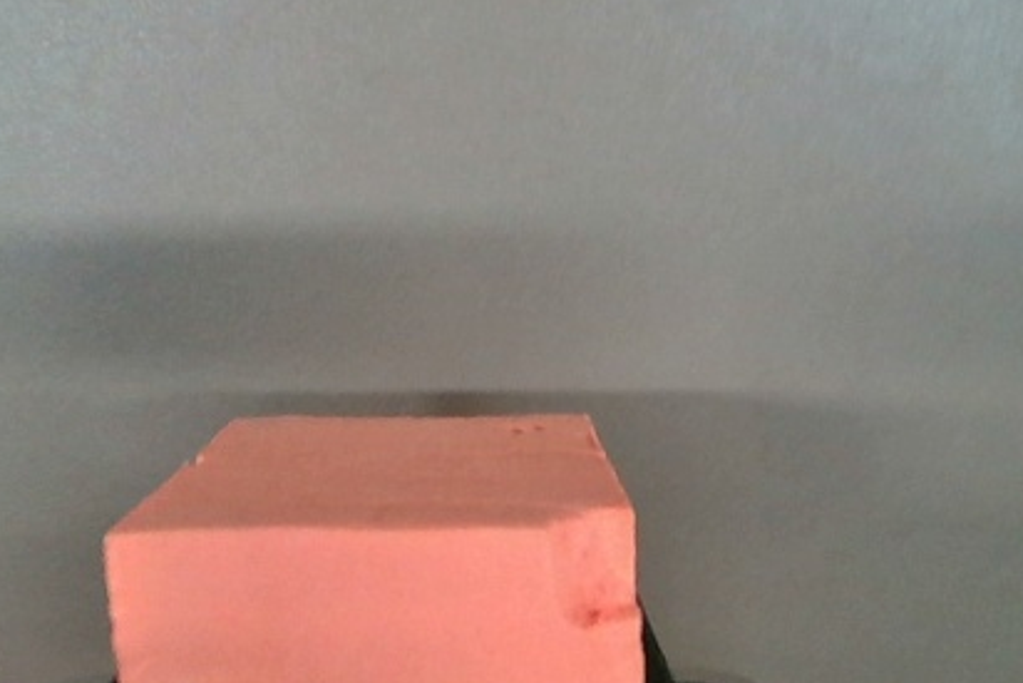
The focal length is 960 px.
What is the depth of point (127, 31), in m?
0.211
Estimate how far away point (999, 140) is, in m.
0.194
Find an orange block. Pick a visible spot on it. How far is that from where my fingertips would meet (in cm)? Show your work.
Where the fingertips would meet: at (408, 607), depth ≈ 16.4 cm
Orange block: at (381, 624), depth ≈ 11.2 cm
Forward = object depth − fingertip depth = 11.2 − 16.4 = -5.2 cm
Right of the fingertips ≈ 0.0 cm
Down from the fingertips ≈ -1.7 cm
Straight-line distance = √(forward² + right² + down²) = √((-5.2)² + 0.0² + (-1.7)²) = 5.5 cm
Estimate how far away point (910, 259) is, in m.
0.199
